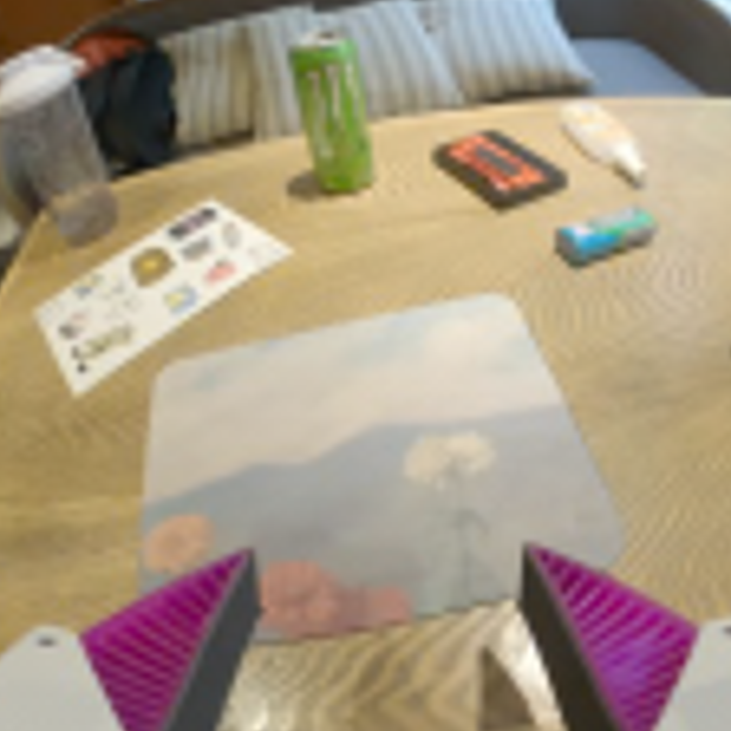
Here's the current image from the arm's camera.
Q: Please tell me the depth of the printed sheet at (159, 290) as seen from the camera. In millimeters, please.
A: 469 millimeters
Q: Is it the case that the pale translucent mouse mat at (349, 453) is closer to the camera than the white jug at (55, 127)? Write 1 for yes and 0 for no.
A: 1
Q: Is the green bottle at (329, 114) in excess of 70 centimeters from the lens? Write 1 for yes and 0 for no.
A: 0
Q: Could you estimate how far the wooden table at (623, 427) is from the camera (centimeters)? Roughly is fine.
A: 31 centimeters
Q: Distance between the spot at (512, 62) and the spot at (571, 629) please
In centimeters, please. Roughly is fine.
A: 125 centimeters
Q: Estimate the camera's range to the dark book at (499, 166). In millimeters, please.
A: 492 millimeters
